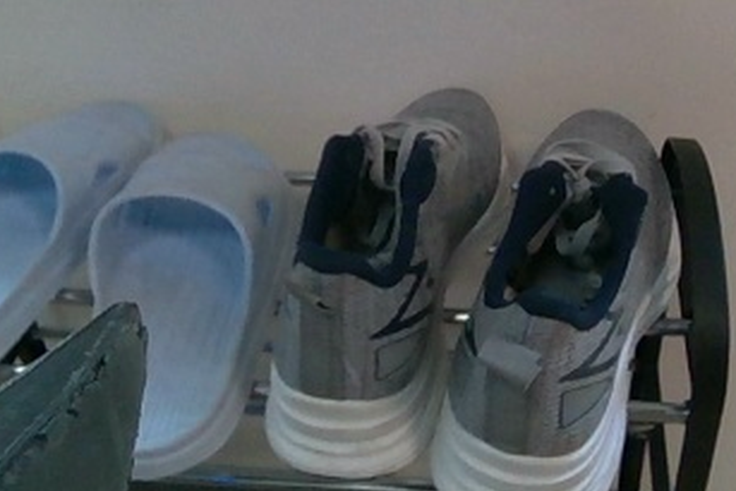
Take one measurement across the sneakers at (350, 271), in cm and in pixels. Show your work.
Physical size ≈ 7.4 cm
Edges: (293, 256), (443, 296)
Size in the image = √((443 - 293)² + (296 - 256)²) = 155 px
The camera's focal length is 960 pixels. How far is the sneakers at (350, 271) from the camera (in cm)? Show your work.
Distance from the camera = focal length × physical size / size in the image = 960 × 7.4 / 155 = 45.8 cm
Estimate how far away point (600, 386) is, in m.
0.422
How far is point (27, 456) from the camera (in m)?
0.076
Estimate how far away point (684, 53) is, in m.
0.597
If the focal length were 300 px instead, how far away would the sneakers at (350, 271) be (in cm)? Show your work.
Distance from the camera = focal length × physical size / size in the image = 300 × 7.4 / 155 = 14.3 cm
